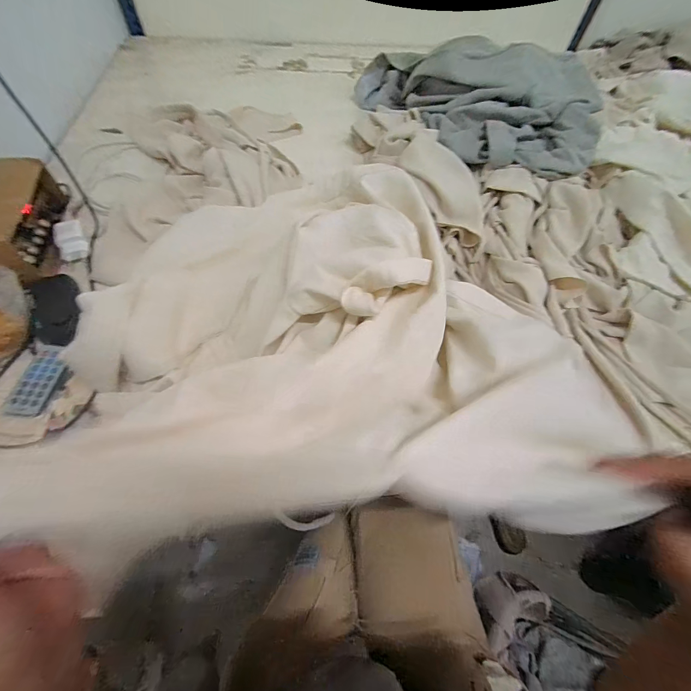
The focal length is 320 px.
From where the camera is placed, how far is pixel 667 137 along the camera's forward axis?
2.101 ft

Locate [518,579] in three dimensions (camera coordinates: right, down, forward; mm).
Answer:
(361, 488, 677)

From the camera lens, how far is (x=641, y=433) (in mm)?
363

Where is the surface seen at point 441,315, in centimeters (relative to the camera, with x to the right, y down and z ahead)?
(10.7, -3.4, 36.2)

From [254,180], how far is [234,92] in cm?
41.1

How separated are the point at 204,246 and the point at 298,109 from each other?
48.4 cm

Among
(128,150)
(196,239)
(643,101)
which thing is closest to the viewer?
(196,239)

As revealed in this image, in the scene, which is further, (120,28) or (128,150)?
(120,28)

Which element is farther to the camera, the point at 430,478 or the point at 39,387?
the point at 39,387

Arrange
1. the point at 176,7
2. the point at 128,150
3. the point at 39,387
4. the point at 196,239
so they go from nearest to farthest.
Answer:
the point at 39,387
the point at 196,239
the point at 128,150
the point at 176,7

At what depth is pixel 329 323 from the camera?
0.354 m

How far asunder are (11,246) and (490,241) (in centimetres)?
62.8

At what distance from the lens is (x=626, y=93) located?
78.4 centimetres

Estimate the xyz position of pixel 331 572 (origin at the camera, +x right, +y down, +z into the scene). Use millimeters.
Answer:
(-21, 326, 465)

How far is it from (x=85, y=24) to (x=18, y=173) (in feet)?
1.729

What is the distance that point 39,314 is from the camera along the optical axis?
15.69 inches

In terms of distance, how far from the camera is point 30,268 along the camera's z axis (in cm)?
41.6

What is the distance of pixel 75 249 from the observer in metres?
0.444

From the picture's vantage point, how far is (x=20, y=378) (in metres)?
0.363

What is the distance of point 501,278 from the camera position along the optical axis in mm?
447

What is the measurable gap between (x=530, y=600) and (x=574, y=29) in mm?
1475

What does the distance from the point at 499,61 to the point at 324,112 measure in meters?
0.354

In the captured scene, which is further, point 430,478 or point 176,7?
point 176,7
